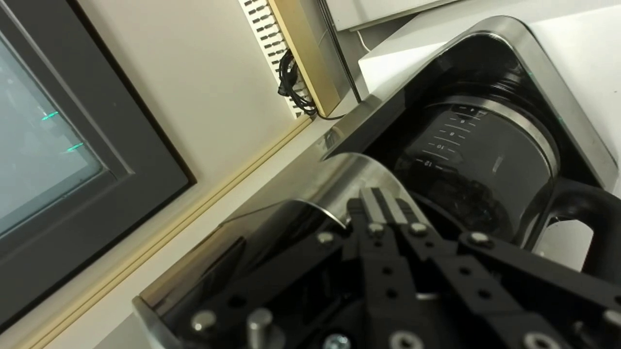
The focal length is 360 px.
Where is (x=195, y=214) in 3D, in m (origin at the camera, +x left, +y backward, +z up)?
(0.150, -0.462, -0.051)

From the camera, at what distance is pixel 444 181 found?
0.837ft

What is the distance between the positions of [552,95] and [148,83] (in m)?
0.433

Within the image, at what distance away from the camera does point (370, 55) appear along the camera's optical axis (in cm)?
37.7

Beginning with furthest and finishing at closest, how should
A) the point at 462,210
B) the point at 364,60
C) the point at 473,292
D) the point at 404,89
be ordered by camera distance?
the point at 364,60, the point at 404,89, the point at 462,210, the point at 473,292

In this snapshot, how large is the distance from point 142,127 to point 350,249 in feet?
1.304

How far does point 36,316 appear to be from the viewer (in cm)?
37.0

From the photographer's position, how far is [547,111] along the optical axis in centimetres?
28.8

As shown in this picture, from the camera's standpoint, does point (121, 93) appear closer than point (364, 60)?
No

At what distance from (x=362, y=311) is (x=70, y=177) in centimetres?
43.4

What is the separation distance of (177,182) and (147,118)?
0.089 metres

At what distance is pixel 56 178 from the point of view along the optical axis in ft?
1.326

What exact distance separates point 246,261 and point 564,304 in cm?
11.5

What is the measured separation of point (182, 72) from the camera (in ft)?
1.542

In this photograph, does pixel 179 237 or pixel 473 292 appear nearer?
pixel 473 292

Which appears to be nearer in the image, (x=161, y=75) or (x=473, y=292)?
(x=473, y=292)

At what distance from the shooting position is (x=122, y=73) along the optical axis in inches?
16.89

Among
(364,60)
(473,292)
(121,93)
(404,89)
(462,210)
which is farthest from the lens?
(121,93)

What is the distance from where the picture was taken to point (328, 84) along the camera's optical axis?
517mm

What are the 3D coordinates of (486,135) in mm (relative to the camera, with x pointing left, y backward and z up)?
(-134, -273, 30)

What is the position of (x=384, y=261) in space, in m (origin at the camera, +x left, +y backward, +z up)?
(-0.021, -0.102, -0.025)

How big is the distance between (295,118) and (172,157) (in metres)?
0.199

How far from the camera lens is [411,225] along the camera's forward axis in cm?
13.2
